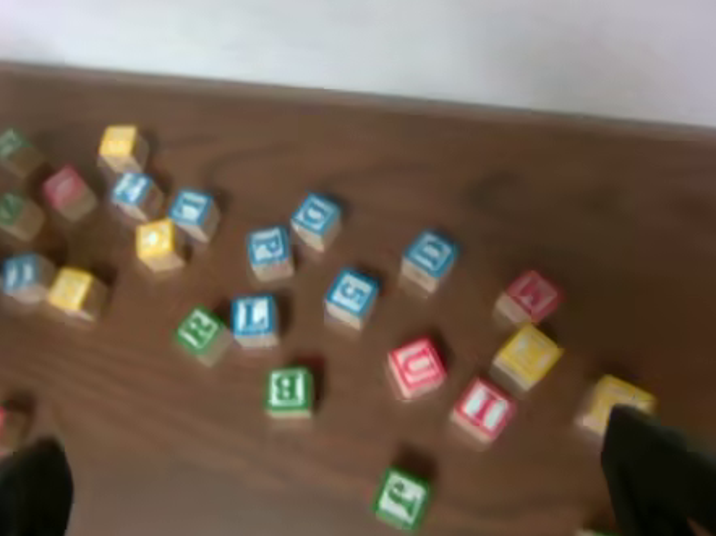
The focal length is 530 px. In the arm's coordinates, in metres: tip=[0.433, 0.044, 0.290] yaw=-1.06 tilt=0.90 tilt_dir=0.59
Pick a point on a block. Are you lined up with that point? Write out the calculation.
Block: at (400, 501)
Spot straight below the gripper: (364, 520)
Error right in the image ≈ 0.024 m
Error up in the image ≈ 0.010 m
Image right, in the arm's axes = (cos(yaw), sin(yaw)) = (cos(-1.06), sin(-1.06)) = (0.489, -0.872)
Image up, in the arm's axes = (-sin(yaw), cos(yaw)) = (0.872, 0.489)
Move = error right * image right + error up * image up = 0.024 * (0.489, -0.872) + 0.010 * (0.872, 0.489) = (0.020, -0.016) m
Goal = tip + move = (0.433, 0.044) + (0.020, -0.016) = (0.453, 0.028) m
Distance to move = sqrt(0.020^2 + (-0.016)^2) = 0.026 m
Lined up (within 0.02 m)? 0.026 >= 0.02, so no
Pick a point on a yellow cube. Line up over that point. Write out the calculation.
Yellow cube: at (527, 357)
Spot straight below the gripper: (364, 520)
Error right in the image ≈ 0.114 m
Error up in the image ≈ 0.099 m
Image right, in the arm's axes = (cos(yaw), sin(yaw)) = (cos(-1.06), sin(-1.06)) = (0.489, -0.872)
Image up, in the arm's axes = (-sin(yaw), cos(yaw)) = (0.872, 0.489)
Move = error right * image right + error up * image up = 0.114 * (0.489, -0.872) + 0.099 * (0.872, 0.489) = (0.142, -0.051) m
Goal = tip + move = (0.433, 0.044) + (0.142, -0.051) = (0.575, -0.007) m
Distance to move = sqrt(0.142^2 + (-0.051)^2) = 0.151 m
Lined up before the move (within 0.02 m)? 0.151 >= 0.02, so no
